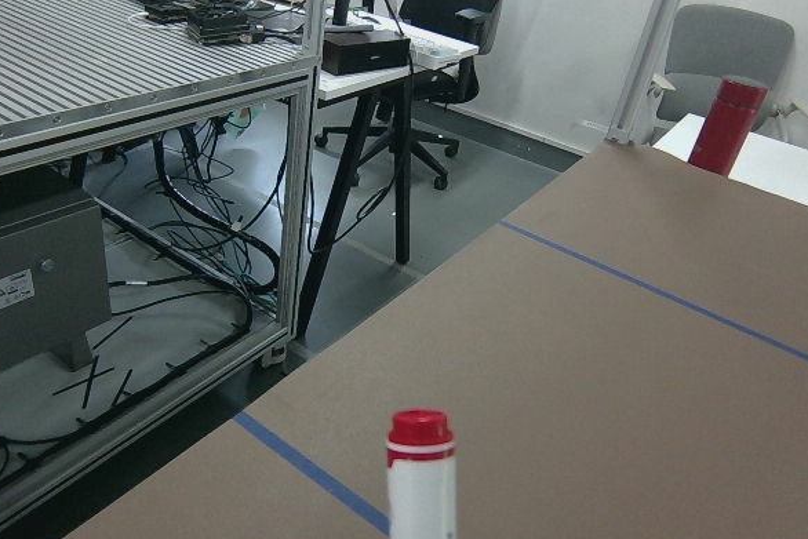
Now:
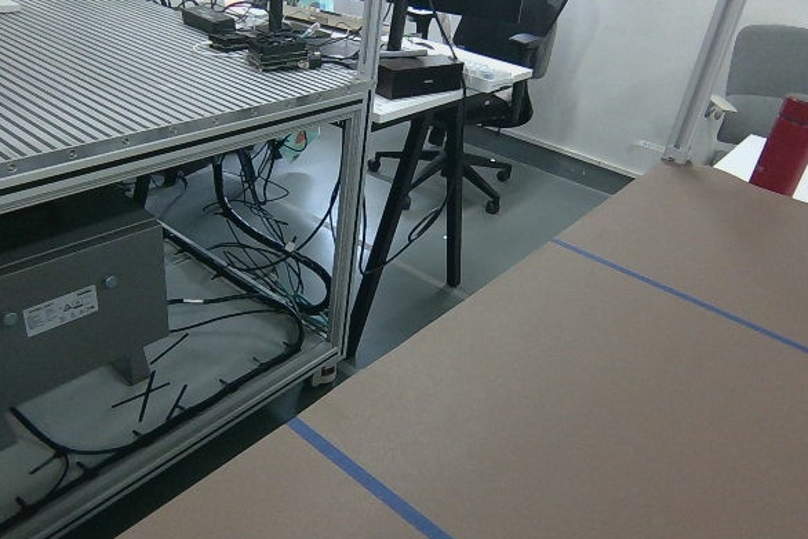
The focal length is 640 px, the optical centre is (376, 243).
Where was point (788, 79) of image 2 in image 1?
[723, 58]
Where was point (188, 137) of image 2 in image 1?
[126, 114]
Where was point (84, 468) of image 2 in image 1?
[26, 458]
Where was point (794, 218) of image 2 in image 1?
[730, 197]
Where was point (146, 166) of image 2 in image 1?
[82, 145]
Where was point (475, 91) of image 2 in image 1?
[421, 68]
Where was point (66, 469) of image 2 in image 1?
[7, 460]
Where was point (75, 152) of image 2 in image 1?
[1, 131]
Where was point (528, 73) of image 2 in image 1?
[475, 50]
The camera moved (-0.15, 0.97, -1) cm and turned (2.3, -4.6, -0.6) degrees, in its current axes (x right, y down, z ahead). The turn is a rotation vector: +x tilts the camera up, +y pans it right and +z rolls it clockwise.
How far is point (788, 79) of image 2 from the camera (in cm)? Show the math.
Same point in image 1: (723, 58)
Lens distortion: small
Without the rotation = (723, 58) rotated by (-2.3, 4.6, 0.6) degrees = (790, 81)
Parallax in x = 790 - 788 = 2 px, too small to triangulate
Depth ~ 225.0 cm
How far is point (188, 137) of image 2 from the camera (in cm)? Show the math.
Same point in image 1: (126, 114)
Lens distortion: small
Without the rotation = (126, 114) rotated by (-2.3, 4.6, 0.6) degrees = (186, 141)
Parallax in y = 141 - 137 = 4 px, too small to triangulate
Depth ~ 101.3 cm
